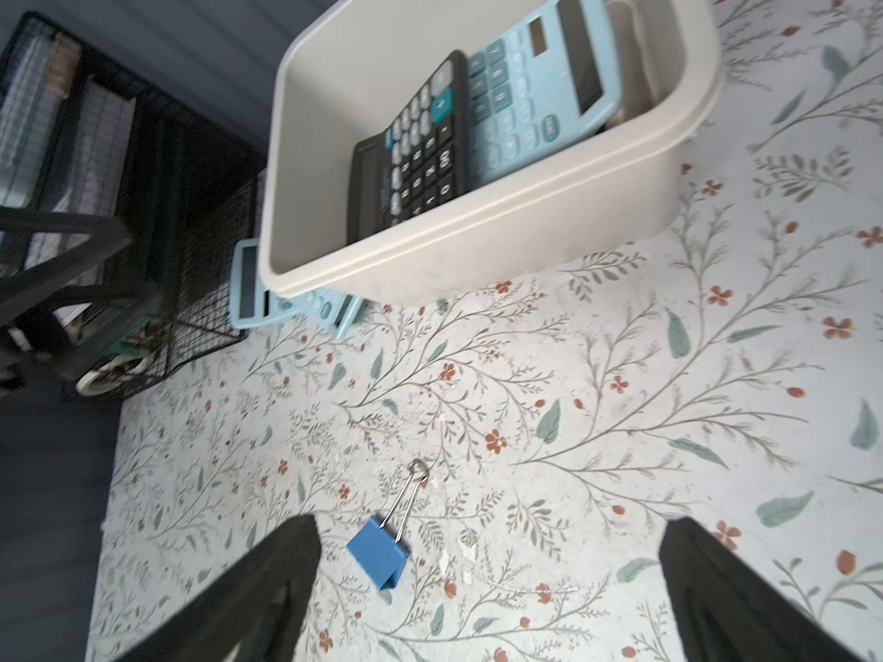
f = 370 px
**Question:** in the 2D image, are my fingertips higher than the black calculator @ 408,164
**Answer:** No.

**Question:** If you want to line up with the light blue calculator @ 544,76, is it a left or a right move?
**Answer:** I'm going with right.

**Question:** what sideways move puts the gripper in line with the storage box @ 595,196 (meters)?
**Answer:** Close to 0.052 m to the right.

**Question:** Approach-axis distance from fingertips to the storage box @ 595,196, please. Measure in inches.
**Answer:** That'd be 5.5 in.

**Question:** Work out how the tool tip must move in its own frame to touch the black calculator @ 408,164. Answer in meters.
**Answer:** Move 0.069 m to the left, 0.063 m up and 0.247 m forward.

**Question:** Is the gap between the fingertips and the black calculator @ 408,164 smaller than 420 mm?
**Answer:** Yes.

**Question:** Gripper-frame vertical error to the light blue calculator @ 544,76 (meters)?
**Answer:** It's 0.116 m up in the gripper's frame.

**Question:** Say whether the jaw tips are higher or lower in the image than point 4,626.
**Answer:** The jaw tips are higher in the image.

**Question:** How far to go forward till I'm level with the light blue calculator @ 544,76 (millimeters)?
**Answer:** 237 mm from the fingertips.

